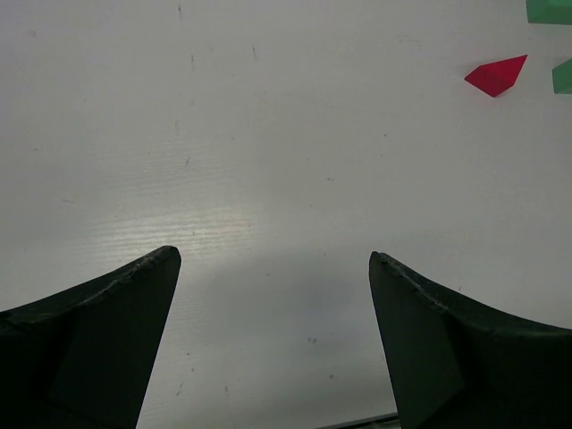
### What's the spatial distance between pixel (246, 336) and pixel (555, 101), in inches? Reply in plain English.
The segment joining pixel (246, 336) and pixel (555, 101) has a length of 17.1 in.

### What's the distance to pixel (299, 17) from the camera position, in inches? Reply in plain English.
Pixel (299, 17) sits 14.6 in from the camera.

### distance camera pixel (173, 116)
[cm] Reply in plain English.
From where the picture was taken, pixel (173, 116) is about 34.4 cm away.

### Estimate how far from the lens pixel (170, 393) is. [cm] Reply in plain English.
The z-distance from the camera to pixel (170, 393) is 32.0 cm.

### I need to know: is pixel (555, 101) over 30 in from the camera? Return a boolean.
False

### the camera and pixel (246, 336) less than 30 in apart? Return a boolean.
True

